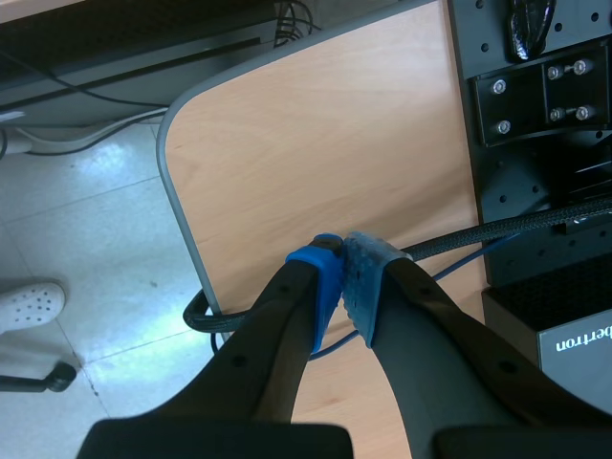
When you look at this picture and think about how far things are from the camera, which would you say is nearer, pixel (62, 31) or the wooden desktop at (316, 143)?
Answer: The wooden desktop at (316, 143), I think.
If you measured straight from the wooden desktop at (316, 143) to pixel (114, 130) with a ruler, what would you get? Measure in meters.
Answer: Roughly 0.867 meters in a straight line.
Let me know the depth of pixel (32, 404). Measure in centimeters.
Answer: Looks like 115.1 centimeters.
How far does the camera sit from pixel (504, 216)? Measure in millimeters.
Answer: About 322 millimeters from the camera.
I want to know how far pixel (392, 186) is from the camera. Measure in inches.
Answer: 12.2 inches from the camera.
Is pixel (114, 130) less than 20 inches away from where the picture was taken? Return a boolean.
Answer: false
